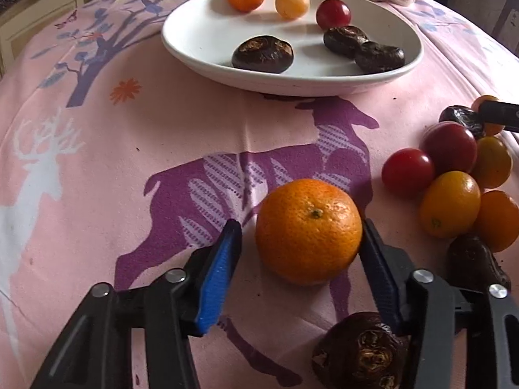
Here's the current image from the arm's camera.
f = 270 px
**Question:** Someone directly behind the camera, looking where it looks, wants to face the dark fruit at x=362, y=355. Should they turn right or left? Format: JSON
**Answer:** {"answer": "right"}

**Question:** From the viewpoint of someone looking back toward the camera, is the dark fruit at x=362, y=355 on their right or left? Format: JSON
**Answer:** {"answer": "left"}

